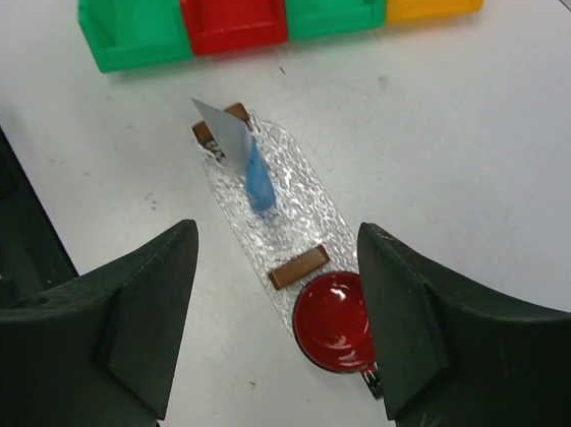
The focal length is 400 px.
Input: How much approach distance remains between the fingertips and the red mug at (330, 314)? Round it. Don't use digits.
Output: Nine centimetres.
Input: Compute the distance along the gripper's forward axis from the finger tips to the brown block at (300, 266). Round it. Don't use digits.
Output: Ten centimetres.
Input: so is the red mug at (330, 314) left of the tool tip or what
Output: Nope.
Input: How far do the fingertips need to slide left or right to match up with the brown block at (300, 266)? Round it. Don't use digits.
Output: Two centimetres right.
